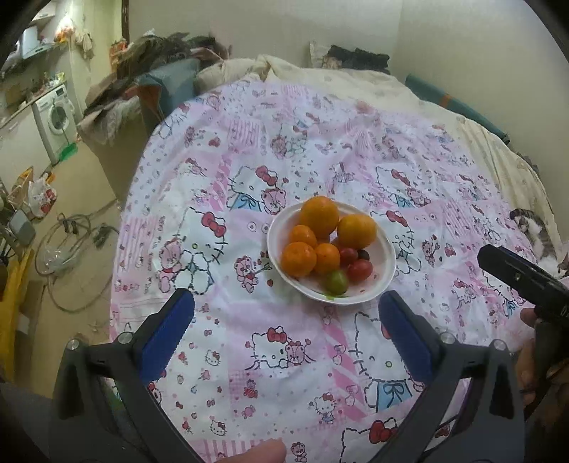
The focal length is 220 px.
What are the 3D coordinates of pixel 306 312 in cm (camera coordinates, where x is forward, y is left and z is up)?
(26.3, -2.6, -10.5)

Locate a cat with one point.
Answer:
(533, 227)

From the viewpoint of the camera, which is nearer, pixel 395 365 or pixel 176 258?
pixel 395 365

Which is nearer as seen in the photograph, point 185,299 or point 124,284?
point 185,299

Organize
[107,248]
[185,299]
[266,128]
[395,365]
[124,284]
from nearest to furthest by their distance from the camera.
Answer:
[185,299]
[395,365]
[124,284]
[266,128]
[107,248]

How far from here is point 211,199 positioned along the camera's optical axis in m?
0.346

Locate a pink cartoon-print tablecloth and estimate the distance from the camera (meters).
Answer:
(284, 355), 0.222 meters

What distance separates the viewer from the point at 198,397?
165 mm

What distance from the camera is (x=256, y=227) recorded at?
33.1cm

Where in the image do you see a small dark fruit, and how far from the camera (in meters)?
(363, 254), 0.317 meters

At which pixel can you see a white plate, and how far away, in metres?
[386,263], 0.307 metres

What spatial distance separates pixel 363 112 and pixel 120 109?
2.750 feet

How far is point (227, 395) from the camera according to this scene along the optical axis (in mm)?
175

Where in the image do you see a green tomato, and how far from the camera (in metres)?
(336, 281), 0.272 metres

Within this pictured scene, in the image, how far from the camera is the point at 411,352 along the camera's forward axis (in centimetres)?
6.6

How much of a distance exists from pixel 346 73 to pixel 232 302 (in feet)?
4.649

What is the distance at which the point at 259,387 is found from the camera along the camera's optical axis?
0.189 meters

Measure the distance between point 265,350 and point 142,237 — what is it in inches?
10.46

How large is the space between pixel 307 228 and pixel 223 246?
0.395ft

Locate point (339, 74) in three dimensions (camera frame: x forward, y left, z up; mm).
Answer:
(1078, -326, 943)

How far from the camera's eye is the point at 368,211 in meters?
0.389

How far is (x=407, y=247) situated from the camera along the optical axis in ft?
1.118
